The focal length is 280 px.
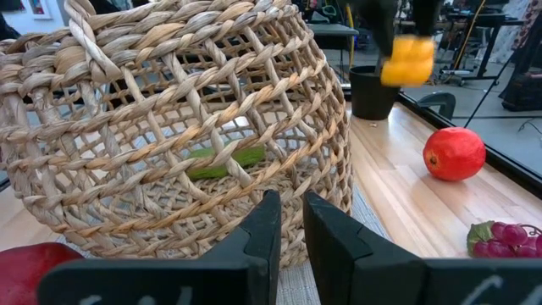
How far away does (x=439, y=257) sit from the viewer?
270 mm

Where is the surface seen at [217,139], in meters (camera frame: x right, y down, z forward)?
(-0.023, -0.006, 0.123)

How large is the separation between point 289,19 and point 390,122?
1.617ft

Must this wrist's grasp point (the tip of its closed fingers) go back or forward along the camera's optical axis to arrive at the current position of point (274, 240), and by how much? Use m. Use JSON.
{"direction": "back", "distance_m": 0.039}

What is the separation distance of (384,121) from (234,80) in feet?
1.752

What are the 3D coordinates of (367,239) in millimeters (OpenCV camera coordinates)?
(24, 21, 67)

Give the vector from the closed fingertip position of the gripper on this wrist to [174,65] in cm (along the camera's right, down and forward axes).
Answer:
(-5.2, -5.7, 1.2)

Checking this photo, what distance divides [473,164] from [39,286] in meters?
0.446

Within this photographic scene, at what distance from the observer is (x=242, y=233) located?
7.0cm

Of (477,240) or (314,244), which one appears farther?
(477,240)

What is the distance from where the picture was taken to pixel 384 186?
14.81 inches

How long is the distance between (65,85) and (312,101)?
4.75 inches

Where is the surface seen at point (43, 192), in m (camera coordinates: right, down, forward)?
(-0.116, 0.021, 0.140)

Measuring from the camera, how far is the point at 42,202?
0.136m

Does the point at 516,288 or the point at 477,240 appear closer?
the point at 516,288

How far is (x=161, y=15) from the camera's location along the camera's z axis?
0.412 ft

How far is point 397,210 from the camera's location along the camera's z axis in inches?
13.04

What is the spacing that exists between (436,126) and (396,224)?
1.152 feet

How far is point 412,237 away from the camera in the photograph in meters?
0.292

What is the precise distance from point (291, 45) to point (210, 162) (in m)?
0.078

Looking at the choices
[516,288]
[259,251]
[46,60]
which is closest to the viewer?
[516,288]

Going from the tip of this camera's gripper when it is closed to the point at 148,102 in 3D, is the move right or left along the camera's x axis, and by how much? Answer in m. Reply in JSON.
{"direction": "left", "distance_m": 0.062}

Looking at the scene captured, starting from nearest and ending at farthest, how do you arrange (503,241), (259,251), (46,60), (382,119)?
(259,251) → (46,60) → (503,241) → (382,119)

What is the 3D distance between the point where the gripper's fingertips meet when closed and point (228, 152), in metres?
0.037

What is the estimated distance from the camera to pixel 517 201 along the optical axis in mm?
351

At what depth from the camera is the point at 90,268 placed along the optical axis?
0.035 meters

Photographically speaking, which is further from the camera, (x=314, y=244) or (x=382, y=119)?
(x=382, y=119)
